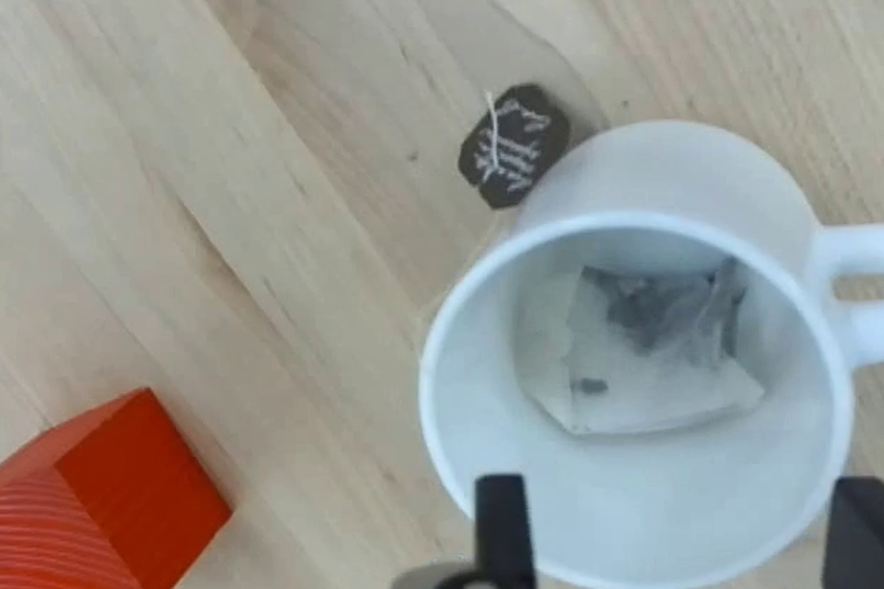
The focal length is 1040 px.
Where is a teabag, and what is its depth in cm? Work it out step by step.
Position in the image: (629, 368)
Endpoints: (636, 276), (641, 432)
Size in pixels = sqrt((641 - 636)^2 + (432 - 276)^2) = 156 px
True size: about 3.9 cm
Distance = focal length * true size / size in pixels = 1040 * 3.9 / 156 = 26.0 cm
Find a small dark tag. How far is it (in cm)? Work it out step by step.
Position in the image: (515, 144)
Endpoints: (475, 187), (553, 102)
Size in pixels = sqrt((553 - 475)^2 + (187 - 102)^2) = 115 px
True size: about 2.9 cm
Distance = focal length * true size / size in pixels = 1040 * 2.9 / 115 = 26.2 cm
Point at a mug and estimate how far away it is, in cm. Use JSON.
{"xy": [666, 510], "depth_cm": 21.8}
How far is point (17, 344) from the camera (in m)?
0.33
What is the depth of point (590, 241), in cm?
24.8
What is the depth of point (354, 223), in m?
0.28
